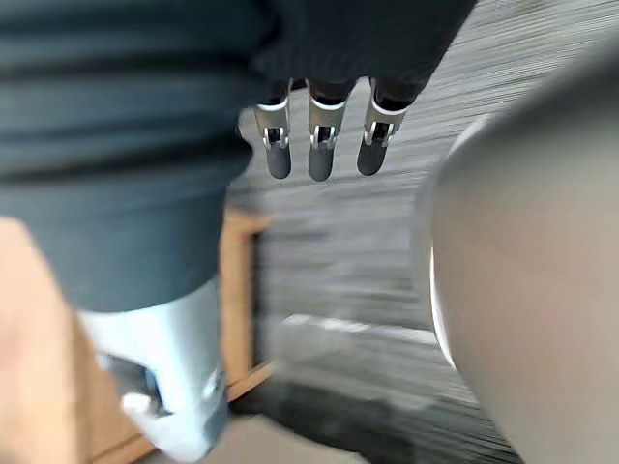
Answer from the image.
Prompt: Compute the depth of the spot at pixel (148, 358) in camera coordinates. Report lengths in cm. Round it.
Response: ~9 centimeters

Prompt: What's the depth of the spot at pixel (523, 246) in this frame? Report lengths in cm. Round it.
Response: ~12 centimeters

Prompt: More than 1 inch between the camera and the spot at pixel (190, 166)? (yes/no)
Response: Yes

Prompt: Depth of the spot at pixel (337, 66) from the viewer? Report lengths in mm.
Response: ~65 millimeters

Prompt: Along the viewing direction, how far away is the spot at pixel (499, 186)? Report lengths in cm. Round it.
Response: ~13 centimeters

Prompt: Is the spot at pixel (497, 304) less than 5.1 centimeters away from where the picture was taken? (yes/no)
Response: No

